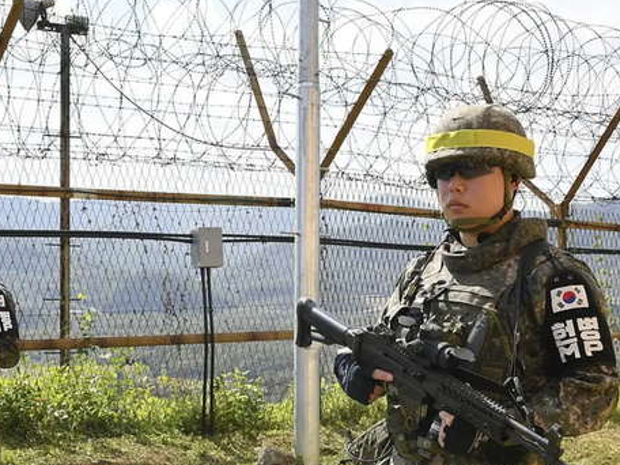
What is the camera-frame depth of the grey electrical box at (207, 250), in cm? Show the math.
Edges: (207, 226), (207, 268)
Real size across the view ≈ 30.9 cm
Size in pixels = 268 − 226 = 42 px
Focal length ≈ 850 px
Distance from the camera = focal length × real size / size in pixels = 850 × 30.9 / 42 = 625.4 cm
